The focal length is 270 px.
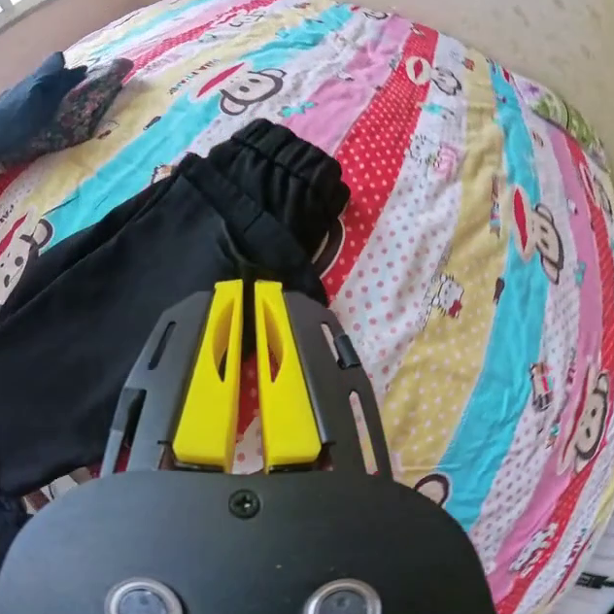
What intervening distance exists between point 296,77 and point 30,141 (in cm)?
67.5

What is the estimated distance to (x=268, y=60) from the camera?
543 mm

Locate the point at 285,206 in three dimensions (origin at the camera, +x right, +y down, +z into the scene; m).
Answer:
(-0.025, -0.131, 0.340)

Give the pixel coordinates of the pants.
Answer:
[147,304]

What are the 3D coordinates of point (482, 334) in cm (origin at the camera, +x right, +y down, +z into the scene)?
(28.0, 4.5, 39.3)

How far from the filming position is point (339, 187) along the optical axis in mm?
378

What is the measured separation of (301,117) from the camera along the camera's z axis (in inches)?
18.81

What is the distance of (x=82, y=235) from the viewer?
299 mm

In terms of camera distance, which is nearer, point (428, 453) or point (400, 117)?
point (428, 453)

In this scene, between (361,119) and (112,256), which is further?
(361,119)

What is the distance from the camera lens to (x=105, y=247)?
293 millimetres

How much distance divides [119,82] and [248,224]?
588mm

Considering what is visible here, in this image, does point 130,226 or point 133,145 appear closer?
point 130,226

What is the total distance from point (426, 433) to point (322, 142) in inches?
19.87

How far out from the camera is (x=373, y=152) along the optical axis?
46.2 cm

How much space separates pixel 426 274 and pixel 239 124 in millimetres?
439

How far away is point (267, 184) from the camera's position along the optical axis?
1.138 ft

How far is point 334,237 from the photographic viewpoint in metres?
0.392
